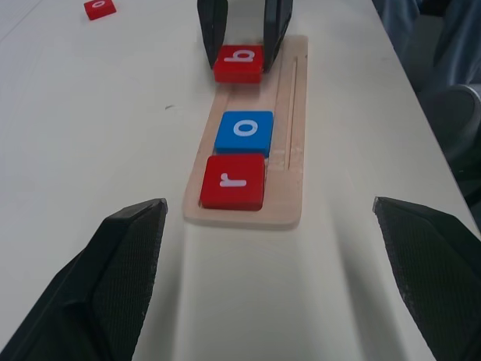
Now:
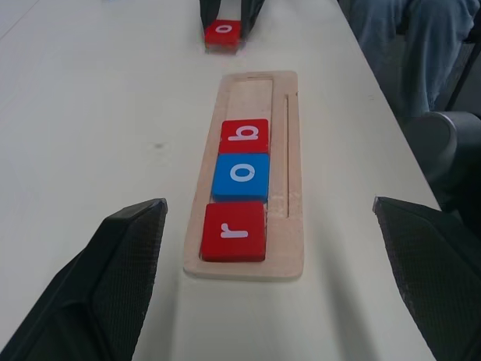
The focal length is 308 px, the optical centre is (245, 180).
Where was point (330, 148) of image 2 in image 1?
[338, 109]
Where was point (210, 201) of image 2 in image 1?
[213, 154]
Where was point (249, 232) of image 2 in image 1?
[247, 182]
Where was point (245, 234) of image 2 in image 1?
[244, 183]
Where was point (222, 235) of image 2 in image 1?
[221, 183]
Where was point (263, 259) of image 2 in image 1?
[260, 207]
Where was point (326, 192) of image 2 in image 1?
[330, 149]
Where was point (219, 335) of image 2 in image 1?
[214, 275]
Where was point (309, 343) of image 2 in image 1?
[301, 286]
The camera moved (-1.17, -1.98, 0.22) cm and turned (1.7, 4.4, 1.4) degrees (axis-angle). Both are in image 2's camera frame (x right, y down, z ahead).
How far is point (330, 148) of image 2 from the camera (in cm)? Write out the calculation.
In image 1: (338, 109)
Lens distortion: small
With the camera's turn undone = (338, 109) rotated by (-1.7, -4.4, -1.4) degrees = (311, 118)
Disparity in y = 118 − 148 = -30 px
Pixels from centre = 118 − 180 = -62 px
Depth = (focal length × move down − pixels from centre × move ahead) ÷ disparity = (308 × (-1.98) − (-62) × 0.22) ÷ (-30) = (-609.84 − (-13.64)) ÷ (-30) = -596.2 ÷ (-30) = 19.9 cm
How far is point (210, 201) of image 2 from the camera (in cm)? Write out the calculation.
In image 1: (213, 154)
Lens distortion: small
With the camera's turn undone = (213, 154) rotated by (-1.7, -4.4, -1.4) degrees = (188, 164)
Disparity in y = 164 − 201 = -37 px
Pixels from centre = 164 − 180 = -16 px
Depth = (focal length × move down − pixels from centre × move ahead) ÷ disparity = (308 × (-1.98) − (-16) × 0.22) ÷ (-37) = (-609.84 − (-3.52)) ÷ (-37) = -606.32 ÷ (-37) = 16.4 cm
